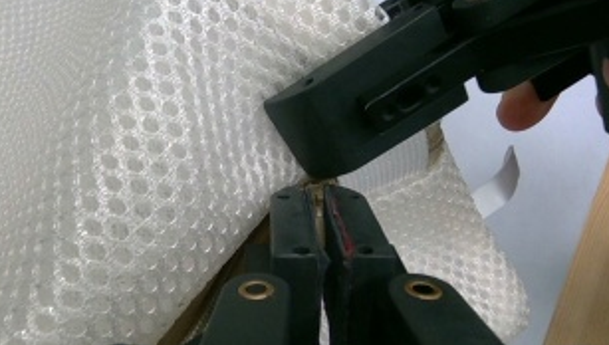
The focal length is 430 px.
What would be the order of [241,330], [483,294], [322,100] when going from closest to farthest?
1. [241,330]
2. [322,100]
3. [483,294]

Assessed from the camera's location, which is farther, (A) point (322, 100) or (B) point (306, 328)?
(A) point (322, 100)

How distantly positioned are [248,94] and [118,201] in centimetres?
4.3

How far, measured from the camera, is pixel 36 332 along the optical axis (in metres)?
0.095

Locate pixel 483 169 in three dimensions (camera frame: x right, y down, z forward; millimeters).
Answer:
(101, -1, 254)

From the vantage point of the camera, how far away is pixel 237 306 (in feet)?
0.216

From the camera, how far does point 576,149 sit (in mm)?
292

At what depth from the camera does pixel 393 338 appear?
6.6cm

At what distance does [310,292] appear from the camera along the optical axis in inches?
3.01

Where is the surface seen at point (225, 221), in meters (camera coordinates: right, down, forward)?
(-0.022, 0.013, 0.115)

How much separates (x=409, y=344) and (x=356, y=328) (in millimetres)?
17

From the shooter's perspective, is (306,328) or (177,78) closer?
(306,328)

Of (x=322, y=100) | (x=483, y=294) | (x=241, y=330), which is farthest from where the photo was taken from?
(x=483, y=294)

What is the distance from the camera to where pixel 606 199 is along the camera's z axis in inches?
10.89

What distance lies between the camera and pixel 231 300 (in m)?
0.067

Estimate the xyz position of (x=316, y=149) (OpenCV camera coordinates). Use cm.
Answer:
(0.3, -0.5, 10.5)

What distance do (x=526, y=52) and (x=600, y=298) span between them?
0.659 feet

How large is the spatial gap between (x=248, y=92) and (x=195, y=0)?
26mm

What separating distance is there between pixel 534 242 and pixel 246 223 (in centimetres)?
18.3

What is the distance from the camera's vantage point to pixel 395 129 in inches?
3.97

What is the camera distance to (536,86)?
13.0 centimetres

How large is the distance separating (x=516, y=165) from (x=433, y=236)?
0.147 m
